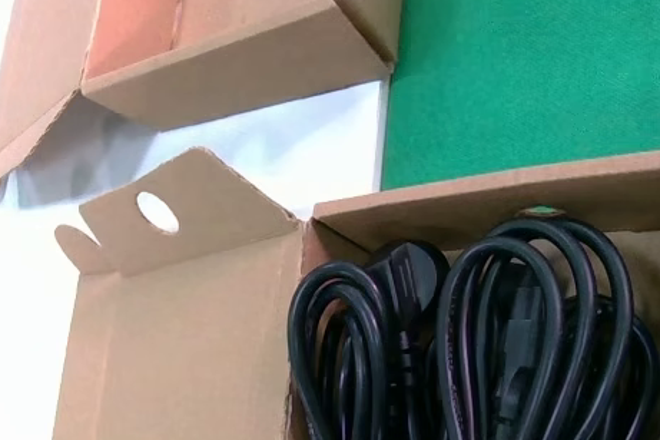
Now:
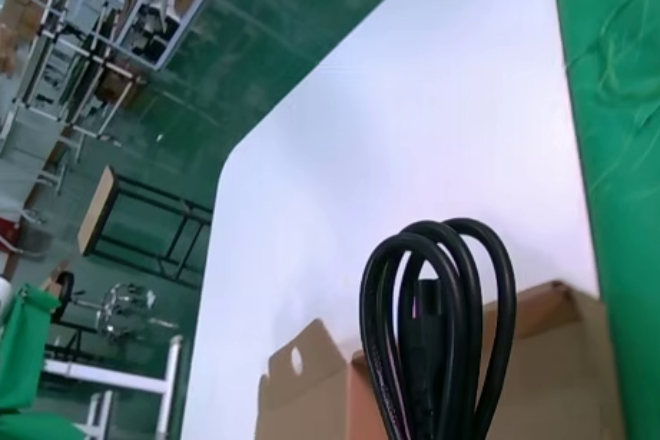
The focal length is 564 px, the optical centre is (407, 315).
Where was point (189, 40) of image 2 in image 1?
out of view
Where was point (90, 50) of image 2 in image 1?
out of view
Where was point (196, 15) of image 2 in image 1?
out of view
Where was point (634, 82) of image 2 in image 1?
out of view
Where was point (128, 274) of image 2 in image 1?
out of view
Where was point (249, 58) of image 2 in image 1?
out of view
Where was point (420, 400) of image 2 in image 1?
moved
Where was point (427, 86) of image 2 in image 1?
out of view
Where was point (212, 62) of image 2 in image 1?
out of view
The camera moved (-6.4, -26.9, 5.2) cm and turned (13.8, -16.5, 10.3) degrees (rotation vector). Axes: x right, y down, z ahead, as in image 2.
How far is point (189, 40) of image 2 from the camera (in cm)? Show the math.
In image 1: out of view, so can't triangulate
Depth ≈ 369.0 cm
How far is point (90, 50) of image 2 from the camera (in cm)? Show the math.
In image 1: out of view, so can't triangulate
Depth ≈ 348.6 cm
